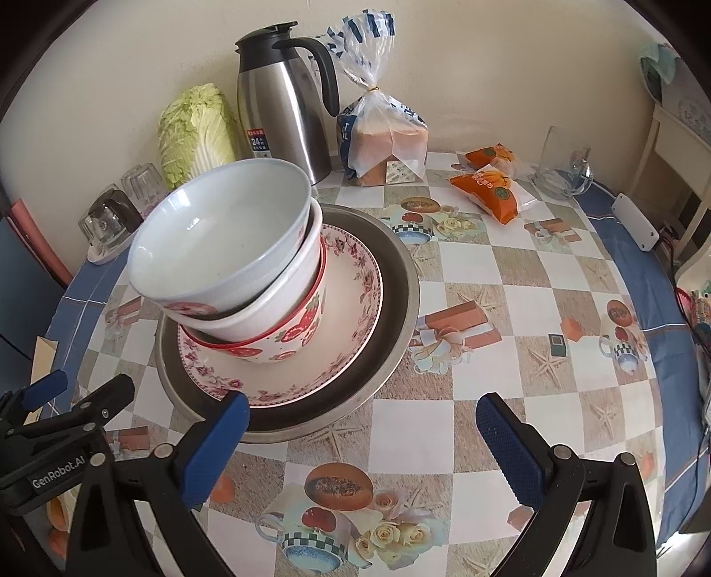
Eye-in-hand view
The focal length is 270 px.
The surface at (269, 122) is how far from the camera? -> 29.4 cm
The napa cabbage at (195, 129) is how far from the camera? -> 27.4 cm
Is distance camera to the tilted pale blue-white bowl at (221, 235) smaller than 30 cm? -> Yes
Okay, the wide steel basin at (400, 310) versus the steel thermos jug at (284, 102): which one's closer to the camera? -> The wide steel basin
I'd like the distance from the camera to the pink floral plate at (355, 302). -> 22.0 cm
the depth at the bread bag at (381, 142)? -> 29.8 cm
How far is it from the napa cabbage at (195, 129) over to the surface at (185, 299)? -> 35.8 cm
As seen in the photo, which lies farther from the camera: the surface at (571, 391) or the surface at (185, 299)? -> The surface at (571, 391)
